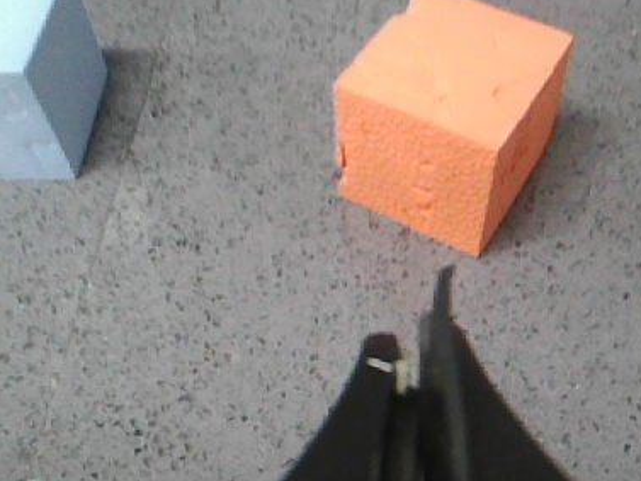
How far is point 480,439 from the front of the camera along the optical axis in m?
0.085

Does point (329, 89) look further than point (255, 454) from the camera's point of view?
Yes

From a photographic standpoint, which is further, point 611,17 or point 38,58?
point 611,17

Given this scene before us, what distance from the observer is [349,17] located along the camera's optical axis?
1.223ft

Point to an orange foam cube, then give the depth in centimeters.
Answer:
[449,133], 25.2 centimeters

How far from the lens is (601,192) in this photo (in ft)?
1.012

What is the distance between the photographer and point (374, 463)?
0.270ft

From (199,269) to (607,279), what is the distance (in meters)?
0.143

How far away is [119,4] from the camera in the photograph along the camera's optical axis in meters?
0.386

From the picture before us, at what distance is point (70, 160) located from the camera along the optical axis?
0.323 metres

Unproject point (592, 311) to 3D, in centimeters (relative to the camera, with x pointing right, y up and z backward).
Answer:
(9.2, -2.4, -28.1)

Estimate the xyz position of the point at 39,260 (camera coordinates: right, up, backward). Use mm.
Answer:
(-98, -6, -310)

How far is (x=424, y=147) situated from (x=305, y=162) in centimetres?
7.4

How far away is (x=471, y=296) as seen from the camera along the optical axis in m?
0.287

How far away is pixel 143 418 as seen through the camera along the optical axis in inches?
10.76

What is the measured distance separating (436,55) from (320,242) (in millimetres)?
80

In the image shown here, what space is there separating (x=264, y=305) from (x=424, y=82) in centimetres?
9.4
